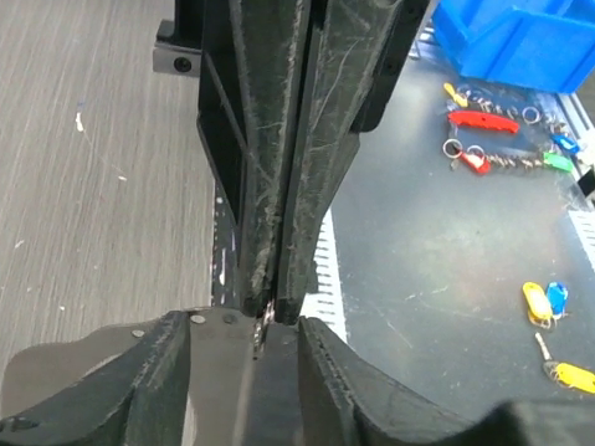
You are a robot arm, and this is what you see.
The spot at pixel (x=422, y=73) is more remote from the camera than the spot at pixel (x=208, y=216) by 28.8 centimetres.
The z-distance from the camera to the spot at pixel (x=21, y=96) is 56.6 centimetres.
The camera sees the spot at pixel (x=498, y=326) at a depth of 57.0 centimetres.
The spot at pixel (x=116, y=103) appears at a camera distance of 60.3 centimetres.
The distance from the camera to the spot at pixel (x=353, y=179) is 64.1 centimetres.
From the viewpoint of this photo, the spot at pixel (x=514, y=251) is 65.0 centimetres away.
